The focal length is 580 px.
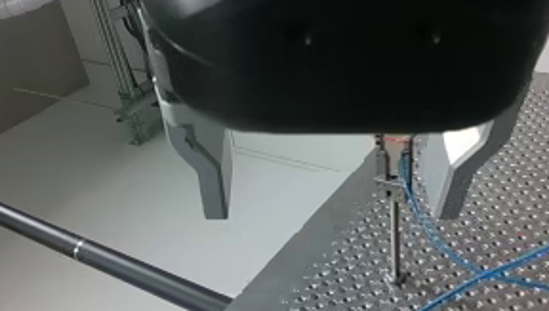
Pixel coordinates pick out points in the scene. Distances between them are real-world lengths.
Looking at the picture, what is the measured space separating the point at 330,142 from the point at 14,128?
5.225 feet

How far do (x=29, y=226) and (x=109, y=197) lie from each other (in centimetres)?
133.9

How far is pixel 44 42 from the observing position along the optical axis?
9.148 feet

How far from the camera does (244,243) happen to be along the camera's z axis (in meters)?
1.787

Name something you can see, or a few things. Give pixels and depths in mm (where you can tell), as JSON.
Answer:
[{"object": "post", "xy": [393, 229], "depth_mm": 545}, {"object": "black rod", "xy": [84, 250], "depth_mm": 732}, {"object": "cable", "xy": [502, 269]}]

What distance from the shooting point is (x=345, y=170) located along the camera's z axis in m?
1.953

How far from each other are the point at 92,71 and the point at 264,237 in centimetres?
160.5

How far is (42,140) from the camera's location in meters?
2.561

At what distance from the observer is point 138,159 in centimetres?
230.6

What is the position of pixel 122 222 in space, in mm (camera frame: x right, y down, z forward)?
(-513, 226, 1970)

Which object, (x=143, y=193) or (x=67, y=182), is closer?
(x=143, y=193)

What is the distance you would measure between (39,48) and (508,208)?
2586mm

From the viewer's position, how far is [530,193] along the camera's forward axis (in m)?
0.667

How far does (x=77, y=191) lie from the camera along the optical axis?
2170mm

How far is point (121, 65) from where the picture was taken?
2.252m

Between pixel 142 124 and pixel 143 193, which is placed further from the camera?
pixel 142 124

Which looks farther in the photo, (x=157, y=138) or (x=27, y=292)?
(x=157, y=138)

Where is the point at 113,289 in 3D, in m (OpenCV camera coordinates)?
(-0.485, 0.402, 1.749)
